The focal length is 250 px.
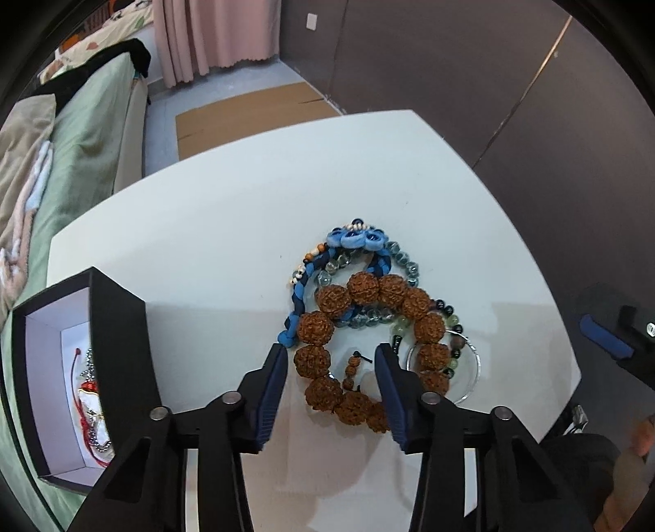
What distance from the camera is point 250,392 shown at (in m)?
0.08

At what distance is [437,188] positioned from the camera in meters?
0.20

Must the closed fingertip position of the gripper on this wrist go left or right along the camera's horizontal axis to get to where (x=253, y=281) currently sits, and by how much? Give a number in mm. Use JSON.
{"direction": "left", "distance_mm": 48}

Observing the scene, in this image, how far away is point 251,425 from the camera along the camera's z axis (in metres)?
0.07

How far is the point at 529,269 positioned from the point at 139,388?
0.31 metres

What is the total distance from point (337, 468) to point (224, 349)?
9.9cm

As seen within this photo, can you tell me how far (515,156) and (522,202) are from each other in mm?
110

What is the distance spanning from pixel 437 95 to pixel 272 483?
0.81 m

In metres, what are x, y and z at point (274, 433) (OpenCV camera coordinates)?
(-0.032, 0.086, 0.125)

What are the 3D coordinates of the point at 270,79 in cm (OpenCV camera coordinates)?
(-31.8, -111.6, 100.5)

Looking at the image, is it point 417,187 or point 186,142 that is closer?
point 417,187

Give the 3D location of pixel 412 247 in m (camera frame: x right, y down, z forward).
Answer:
(0.061, -0.027, 0.177)

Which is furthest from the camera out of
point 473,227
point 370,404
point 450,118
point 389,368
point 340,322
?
point 450,118

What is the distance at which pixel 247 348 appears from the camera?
140 mm

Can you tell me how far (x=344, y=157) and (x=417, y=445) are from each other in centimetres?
21.3

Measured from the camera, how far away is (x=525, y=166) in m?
0.39

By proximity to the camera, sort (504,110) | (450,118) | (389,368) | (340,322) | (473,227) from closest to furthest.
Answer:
1. (389,368)
2. (340,322)
3. (473,227)
4. (504,110)
5. (450,118)

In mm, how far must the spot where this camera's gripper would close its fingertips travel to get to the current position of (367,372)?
32

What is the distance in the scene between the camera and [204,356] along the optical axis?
13.5 centimetres

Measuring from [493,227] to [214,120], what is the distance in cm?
112.1

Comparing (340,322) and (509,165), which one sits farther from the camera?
(509,165)

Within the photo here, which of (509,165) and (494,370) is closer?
(494,370)

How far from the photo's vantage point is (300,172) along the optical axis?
0.19 m

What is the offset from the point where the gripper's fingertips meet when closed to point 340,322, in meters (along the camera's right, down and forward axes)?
(0.007, -0.012, 0.017)

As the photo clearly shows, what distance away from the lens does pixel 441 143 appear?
227mm

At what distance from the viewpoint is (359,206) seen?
0.604ft

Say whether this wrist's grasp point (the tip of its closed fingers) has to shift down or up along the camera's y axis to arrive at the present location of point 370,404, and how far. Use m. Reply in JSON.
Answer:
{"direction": "down", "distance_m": 0.029}
